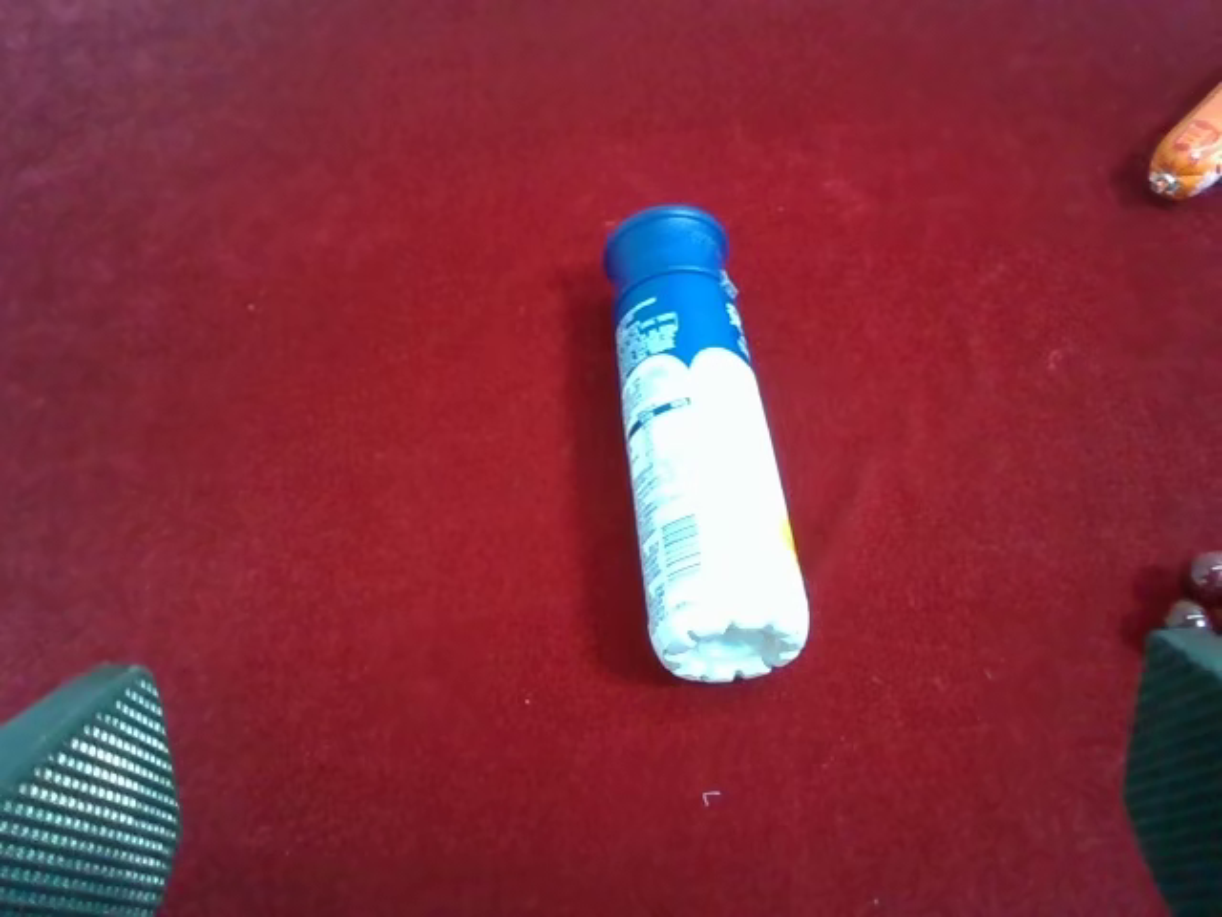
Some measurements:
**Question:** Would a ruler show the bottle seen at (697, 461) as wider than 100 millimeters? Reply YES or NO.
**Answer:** NO.

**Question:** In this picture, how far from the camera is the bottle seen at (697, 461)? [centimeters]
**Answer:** Approx. 37.3 centimeters.

